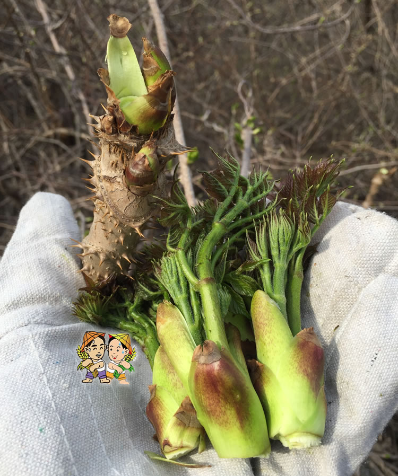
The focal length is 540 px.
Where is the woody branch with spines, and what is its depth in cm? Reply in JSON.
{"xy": [128, 152], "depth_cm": 22.1}
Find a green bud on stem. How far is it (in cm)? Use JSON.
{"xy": [287, 376], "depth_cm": 21.4}
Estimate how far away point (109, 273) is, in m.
0.271
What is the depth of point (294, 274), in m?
0.248
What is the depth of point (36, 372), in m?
0.225
